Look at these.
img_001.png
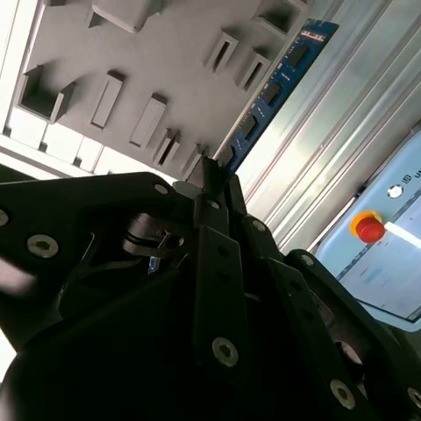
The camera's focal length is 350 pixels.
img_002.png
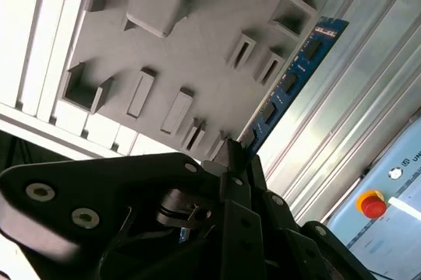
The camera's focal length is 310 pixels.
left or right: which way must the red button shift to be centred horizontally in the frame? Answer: left
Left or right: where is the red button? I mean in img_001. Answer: right
